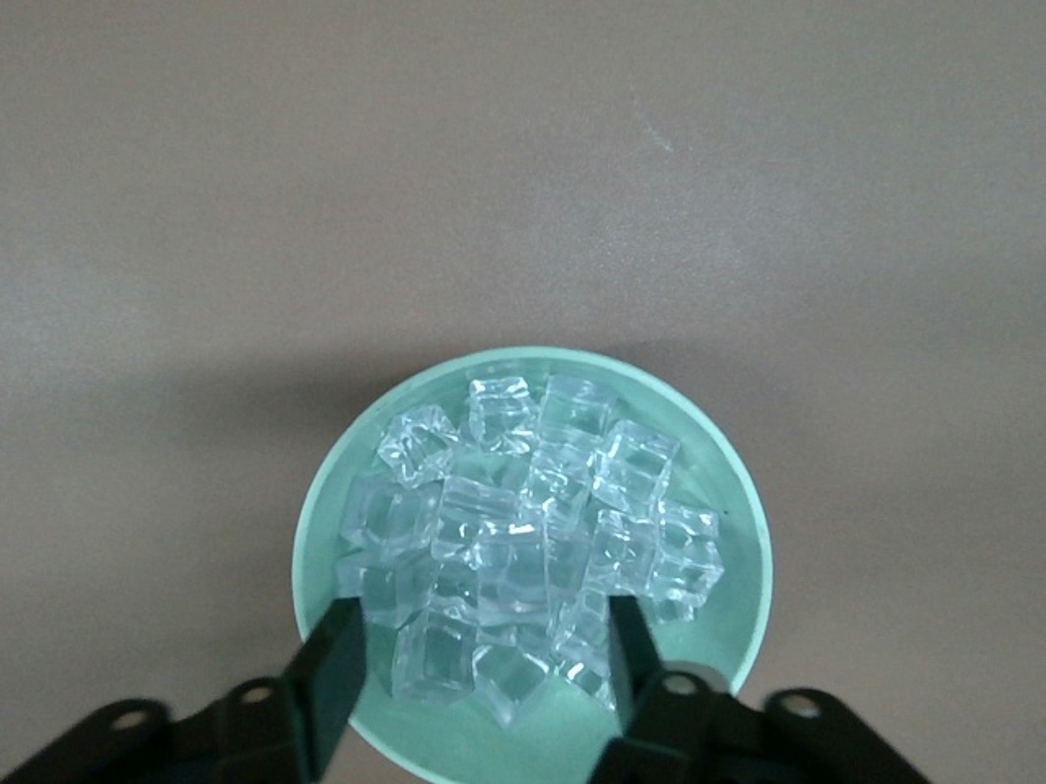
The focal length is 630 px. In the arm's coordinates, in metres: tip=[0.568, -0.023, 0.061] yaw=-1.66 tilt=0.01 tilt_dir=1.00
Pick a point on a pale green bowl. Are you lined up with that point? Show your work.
Pale green bowl: at (445, 743)
Where the gripper would land: (491, 576)
Offset right in the image ≈ -0.015 m
Offset up in the image ≈ -0.050 m
Image right, in the arm's axes = (cos(yaw), sin(yaw)) = (cos(-1.66), sin(-1.66)) = (-0.089, -0.996)
Image up, in the arm's axes = (-sin(yaw), cos(yaw)) = (0.996, -0.089)
Move = offset right × image right + offset up × image up = -0.015 × (-0.089, -0.996) + (-0.050) × (0.996, -0.089) = (-0.048, 0.019) m
New position = tip + move = (0.568, -0.023) + (-0.048, 0.019) = (0.520, -0.004) m
Distance to move = √((-0.048)² + 0.019²) = 0.052 m
Lined up (within 0.02 m)? 0.052 ≥ 0.02, so no
